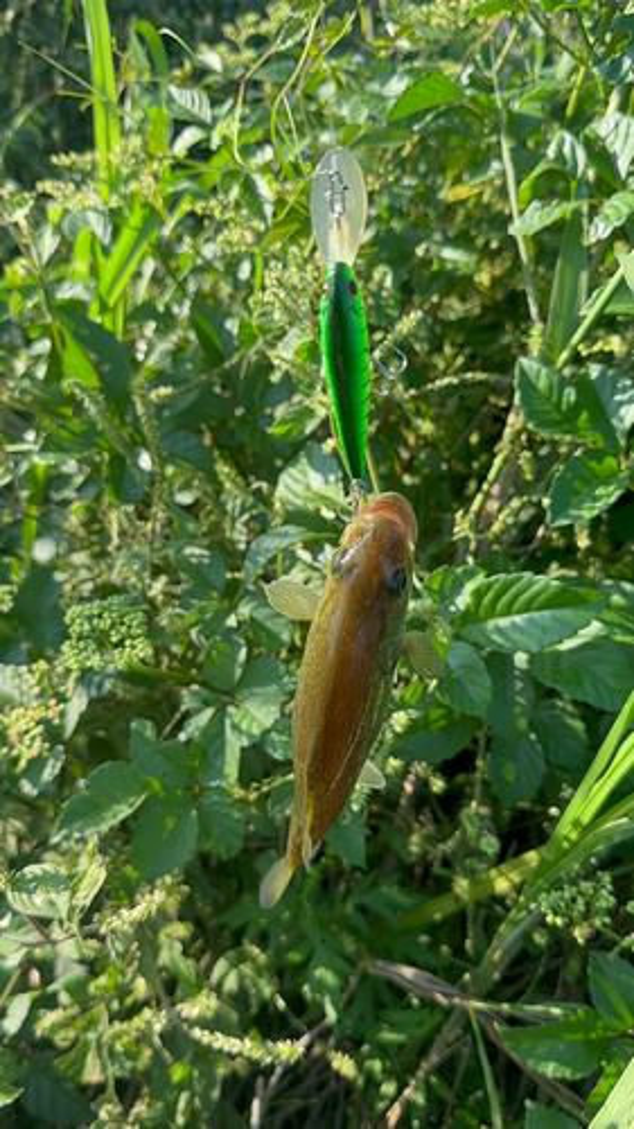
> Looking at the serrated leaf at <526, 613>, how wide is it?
Around 3.2 cm
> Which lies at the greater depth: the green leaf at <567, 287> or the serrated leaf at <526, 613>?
The green leaf
